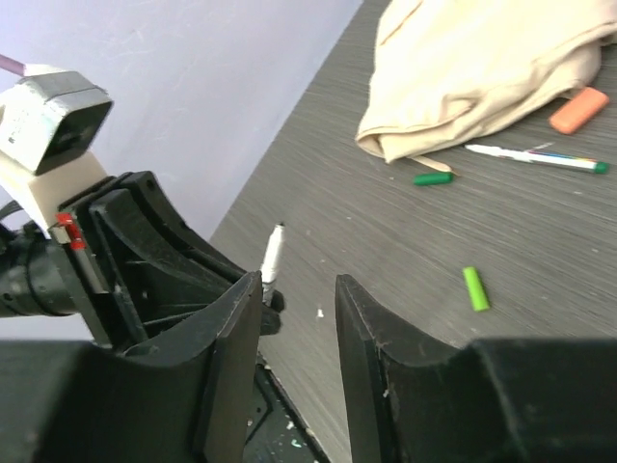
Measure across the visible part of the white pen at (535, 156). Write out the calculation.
Real size ≈ 12.9 cm
Endpoints: (465, 146), (608, 168)
Size in the image = √((608 − 465)² + (168 − 146)²) = 145 px
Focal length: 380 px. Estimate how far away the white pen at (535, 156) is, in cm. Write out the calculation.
Distance = focal length × real size / size in the image = 380 × 12.9 / 145 = 33.8 cm
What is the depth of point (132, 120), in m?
0.62
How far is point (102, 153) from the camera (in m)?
0.61
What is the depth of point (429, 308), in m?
0.37
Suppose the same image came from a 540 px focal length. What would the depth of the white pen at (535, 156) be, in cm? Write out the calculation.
Distance = focal length × real size / size in the image = 540 × 12.9 / 145 = 48.0 cm
